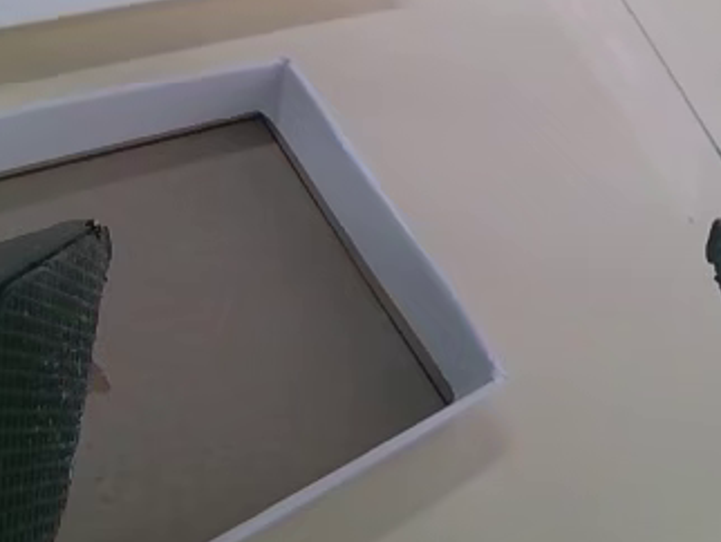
The z-distance from the camera to the spot at (511, 435) is 0.218 m.
distance from the spot at (21, 115) to the spot at (175, 151) is roughly 0.044 m
Measured in 3D, the distance from the spot at (30, 538) to the spot at (585, 97) is 0.267 m.
The 3D distance between the spot at (693, 41) and the spot at (77, 21) comes to 0.246 m.
Relative to the camera, the spot at (175, 151) is deeper than the spot at (21, 115) by 0.035 m.
